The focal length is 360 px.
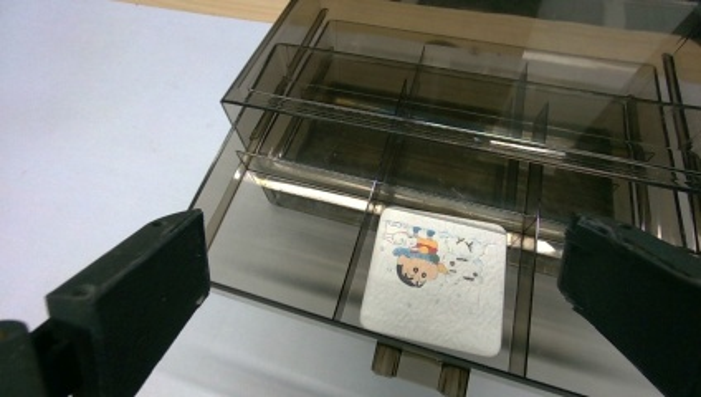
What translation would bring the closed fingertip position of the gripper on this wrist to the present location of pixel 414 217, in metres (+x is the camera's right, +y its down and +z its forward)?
(0.021, 0.003, 0.054)

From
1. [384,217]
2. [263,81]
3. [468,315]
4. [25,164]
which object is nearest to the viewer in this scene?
[468,315]

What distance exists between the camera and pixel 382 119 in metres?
0.162

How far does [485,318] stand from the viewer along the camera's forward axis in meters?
0.145

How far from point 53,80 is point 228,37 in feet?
0.574

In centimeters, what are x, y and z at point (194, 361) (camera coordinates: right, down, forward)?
(-9.2, 9.7, 21.2)

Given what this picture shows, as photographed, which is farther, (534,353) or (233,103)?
(534,353)

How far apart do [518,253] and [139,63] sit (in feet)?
1.250

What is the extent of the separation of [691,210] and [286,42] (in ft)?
0.729

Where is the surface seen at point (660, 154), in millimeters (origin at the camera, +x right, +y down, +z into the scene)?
(170, -24, 195)

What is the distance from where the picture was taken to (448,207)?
0.175m

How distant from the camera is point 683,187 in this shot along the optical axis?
0.135 metres

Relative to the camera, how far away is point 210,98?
0.326m

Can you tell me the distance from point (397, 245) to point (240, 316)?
122mm

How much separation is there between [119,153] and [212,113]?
8.2 centimetres

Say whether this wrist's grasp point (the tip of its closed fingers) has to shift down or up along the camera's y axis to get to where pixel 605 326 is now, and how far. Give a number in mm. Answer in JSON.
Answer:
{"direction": "down", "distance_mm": 21}

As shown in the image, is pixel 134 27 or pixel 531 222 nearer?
pixel 531 222

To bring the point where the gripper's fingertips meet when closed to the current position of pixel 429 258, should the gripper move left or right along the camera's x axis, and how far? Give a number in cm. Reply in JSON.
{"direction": "right", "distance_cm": 2.6}

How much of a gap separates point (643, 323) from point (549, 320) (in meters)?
0.164

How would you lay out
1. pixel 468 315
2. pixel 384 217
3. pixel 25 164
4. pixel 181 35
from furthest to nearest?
1. pixel 181 35
2. pixel 25 164
3. pixel 384 217
4. pixel 468 315

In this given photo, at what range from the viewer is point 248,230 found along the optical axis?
10.02 inches

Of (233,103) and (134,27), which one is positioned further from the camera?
(134,27)

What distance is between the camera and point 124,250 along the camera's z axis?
0.067m

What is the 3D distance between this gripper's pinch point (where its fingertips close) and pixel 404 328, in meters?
0.059

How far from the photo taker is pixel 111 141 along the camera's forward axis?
0.306 m

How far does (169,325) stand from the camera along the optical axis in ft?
0.238

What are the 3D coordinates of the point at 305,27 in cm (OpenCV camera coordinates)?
(-2.9, -11.2, 23.5)
